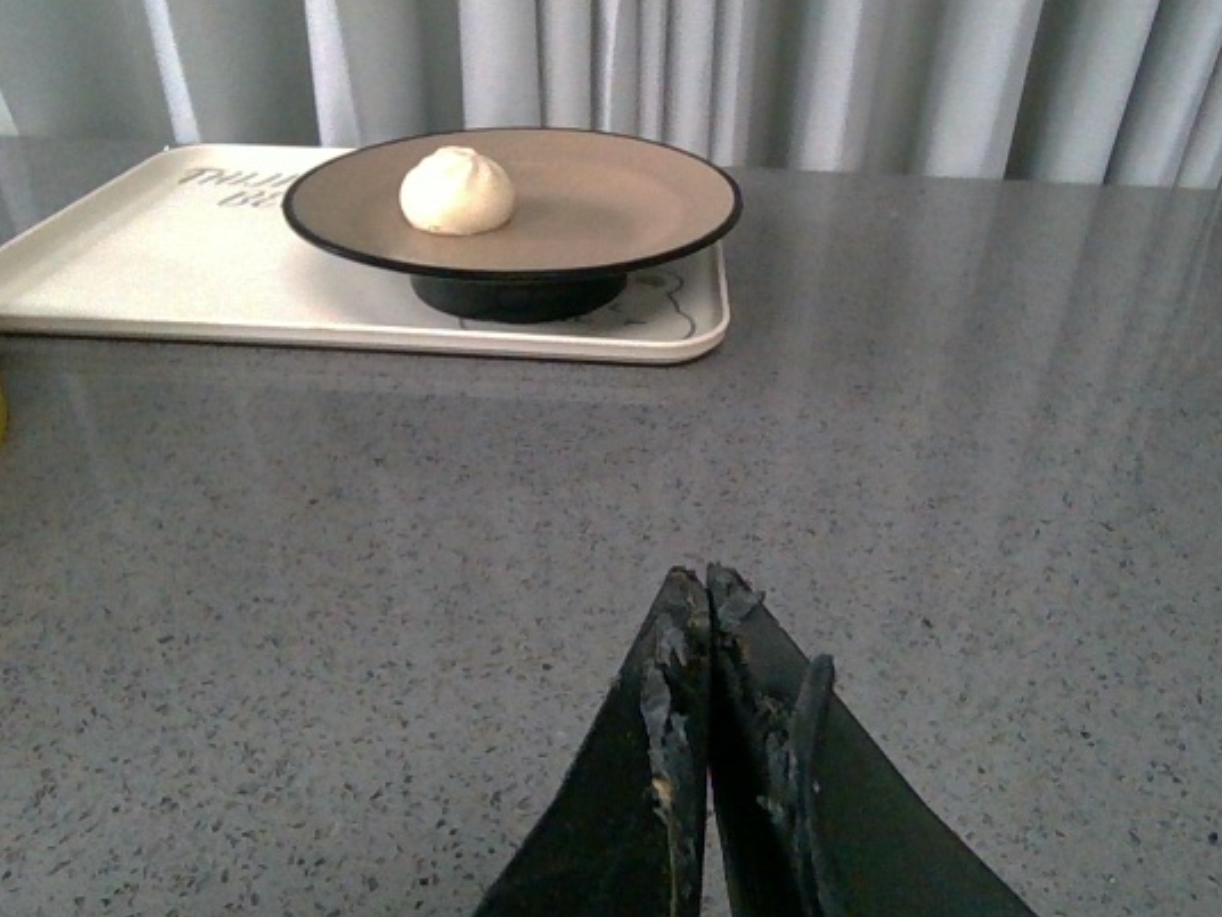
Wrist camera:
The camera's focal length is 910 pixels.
[request] If this picture were projected onto a screen, which side would the tray at column 183, row 249 be on for the audience in front: left or right?
[reply] left
[request] To push the tray at column 183, row 249 out of the shot without it ever being centred, should the camera turn left or right?
[reply] right
